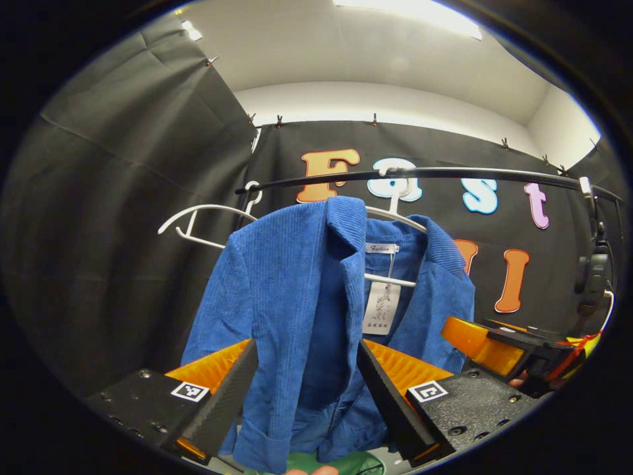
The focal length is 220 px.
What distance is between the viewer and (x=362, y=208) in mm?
253

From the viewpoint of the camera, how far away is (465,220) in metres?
0.670

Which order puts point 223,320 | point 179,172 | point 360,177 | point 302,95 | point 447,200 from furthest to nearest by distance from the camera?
1. point 302,95
2. point 447,200
3. point 179,172
4. point 360,177
5. point 223,320

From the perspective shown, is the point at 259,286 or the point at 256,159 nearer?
the point at 259,286

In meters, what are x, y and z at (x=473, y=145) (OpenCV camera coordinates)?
(0.777, -0.516, 0.725)

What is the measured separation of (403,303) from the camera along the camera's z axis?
0.274m

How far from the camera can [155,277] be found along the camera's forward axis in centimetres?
53.0

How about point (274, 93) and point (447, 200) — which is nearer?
point (447, 200)

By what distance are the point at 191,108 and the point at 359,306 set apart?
2.701ft

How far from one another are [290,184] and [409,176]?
0.217 m

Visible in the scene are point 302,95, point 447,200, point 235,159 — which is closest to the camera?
point 447,200

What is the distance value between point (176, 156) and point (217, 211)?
349 mm

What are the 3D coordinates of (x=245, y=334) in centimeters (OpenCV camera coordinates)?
(-8.2, 12.8, 21.1)

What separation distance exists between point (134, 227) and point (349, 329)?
2.030 ft

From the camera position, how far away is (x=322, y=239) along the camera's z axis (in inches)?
9.21

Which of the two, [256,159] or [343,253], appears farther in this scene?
[256,159]

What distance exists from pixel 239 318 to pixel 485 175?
0.372 m

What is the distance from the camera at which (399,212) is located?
0.746m

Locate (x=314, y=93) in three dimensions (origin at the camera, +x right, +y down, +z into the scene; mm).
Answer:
(-11, -1459, 1466)

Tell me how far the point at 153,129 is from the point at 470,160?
47.92 inches

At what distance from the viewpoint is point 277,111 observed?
1458 mm

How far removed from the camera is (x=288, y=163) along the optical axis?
3.003ft

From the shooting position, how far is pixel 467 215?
67.1 centimetres
